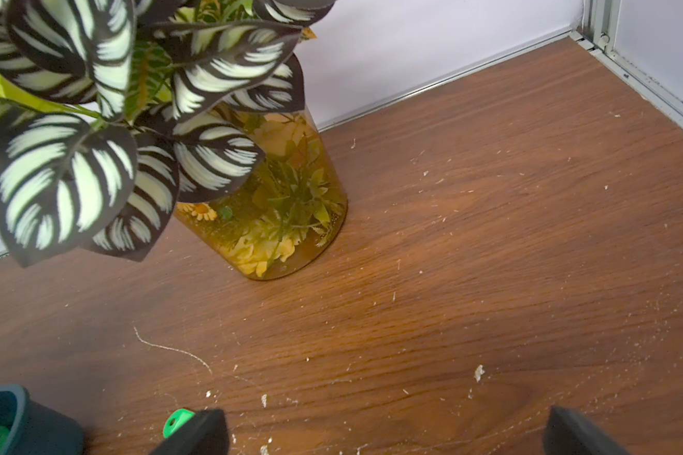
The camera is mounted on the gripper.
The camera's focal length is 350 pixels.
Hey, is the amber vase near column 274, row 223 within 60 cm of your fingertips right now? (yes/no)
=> Yes
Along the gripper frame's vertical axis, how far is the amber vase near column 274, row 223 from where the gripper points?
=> Down: 4.6 cm
